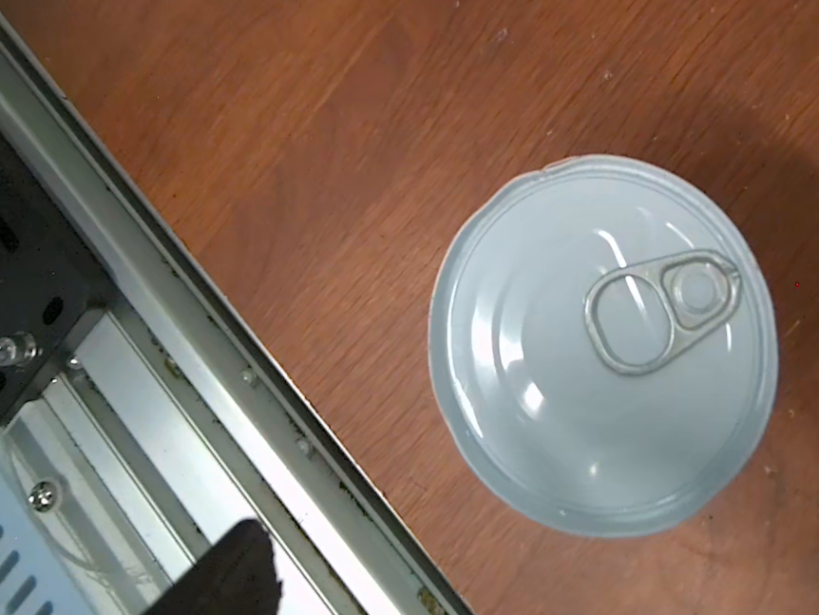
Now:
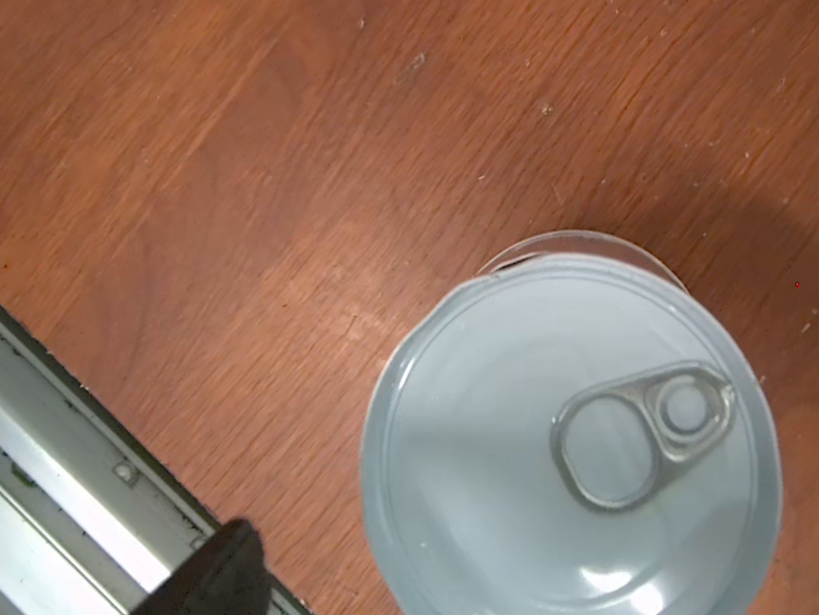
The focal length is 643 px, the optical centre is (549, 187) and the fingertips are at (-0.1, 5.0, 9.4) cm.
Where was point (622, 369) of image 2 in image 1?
[646, 254]
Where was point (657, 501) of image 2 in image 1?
[670, 369]
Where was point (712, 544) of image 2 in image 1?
[715, 412]
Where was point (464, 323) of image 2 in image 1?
[517, 212]
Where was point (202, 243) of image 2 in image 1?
[321, 182]
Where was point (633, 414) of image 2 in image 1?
[653, 293]
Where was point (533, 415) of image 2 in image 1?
[570, 289]
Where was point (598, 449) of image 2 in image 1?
[622, 320]
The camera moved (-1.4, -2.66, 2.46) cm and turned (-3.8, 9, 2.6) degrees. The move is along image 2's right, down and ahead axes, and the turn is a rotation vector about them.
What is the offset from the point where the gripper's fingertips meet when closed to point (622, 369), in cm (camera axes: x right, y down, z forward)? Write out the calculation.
In image 1: (646, 254)
Lens distortion: small
With the camera's turn undone = (646, 254) rotated by (3.8, -9, -2.6) degrees = (546, 208)
Disparity in y = 208 - 369 = -161 px
Pixels from centre = 208 - 187 = 21 px
Depth = (focal length * move down - pixels from centre * move ahead) / disparity = (643 * (-2.66) - 21 * 2.46) / (-161) = (-1710.38 - 51.66) / (-161) = -1762.04 / (-161) = 10.9 cm
Right of the camera: about 1.3 cm
Down from the camera: about 2.9 cm
Offset = (right, down, depth) - fingertips = (1.3, 2.9, 10.9) - (-0.1, 5.0, 9.4) = (1.4, -2.1, 1.5) cm
Between the fingers? no
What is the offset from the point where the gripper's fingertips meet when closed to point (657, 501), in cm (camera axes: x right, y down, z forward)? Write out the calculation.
In image 1: (670, 369)
Lens distortion: small
With the camera's turn undone = (670, 369) rotated by (3.8, -9, -2.6) degrees = (573, 318)
Disparity in y = 318 - 501 = -183 px
Pixels from centre = 318 - 187 = 131 px
Depth = (focal length * move down - pixels from centre * move ahead) / disparity = (643 * (-2.66) - 131 * 2.46) / (-183) = (-1710.38 - 322.26) / (-183) = -2032.64 / (-183) = 11.1 cm
Right of the camera: about 1.9 cm
Down from the camera: about 5.1 cm
Offset = (right, down, depth) - fingertips = (1.9, 5.1, 11.1) - (-0.1, 5.0, 9.4) = (2.0, 0.1, 1.7) cm
Between the fingers? maybe
